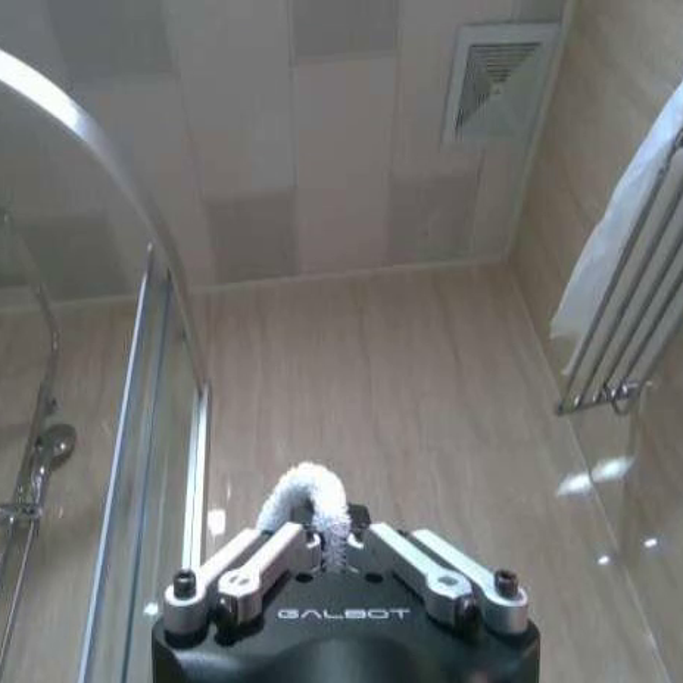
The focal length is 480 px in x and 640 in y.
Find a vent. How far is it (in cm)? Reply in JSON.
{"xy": [499, 65], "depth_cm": 126.3}
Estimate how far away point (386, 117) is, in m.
1.32
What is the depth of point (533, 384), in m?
1.40
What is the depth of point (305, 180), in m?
1.41
